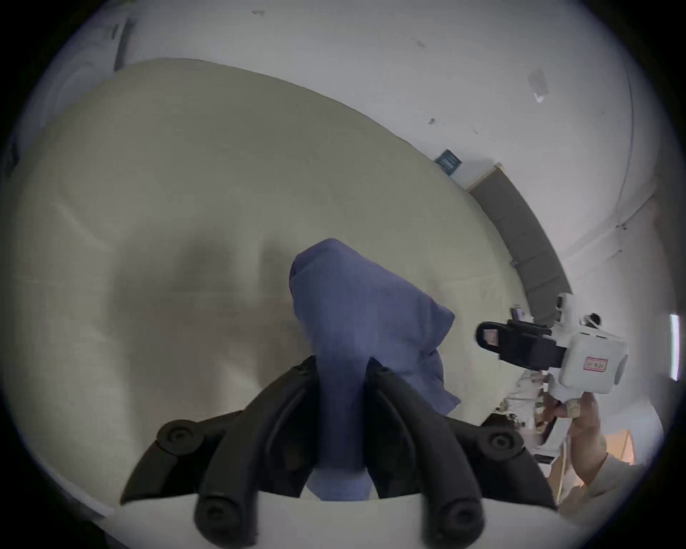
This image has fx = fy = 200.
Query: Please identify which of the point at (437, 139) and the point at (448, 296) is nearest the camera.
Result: the point at (448, 296)
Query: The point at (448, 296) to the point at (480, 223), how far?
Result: approx. 29.8 inches
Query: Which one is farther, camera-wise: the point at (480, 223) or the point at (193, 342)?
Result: the point at (480, 223)
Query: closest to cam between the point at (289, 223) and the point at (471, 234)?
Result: the point at (289, 223)
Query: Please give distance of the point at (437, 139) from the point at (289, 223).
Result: approx. 45.5 inches
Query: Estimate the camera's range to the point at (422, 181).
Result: approx. 24.2 inches
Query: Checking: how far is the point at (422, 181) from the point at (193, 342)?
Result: approx. 28.7 inches
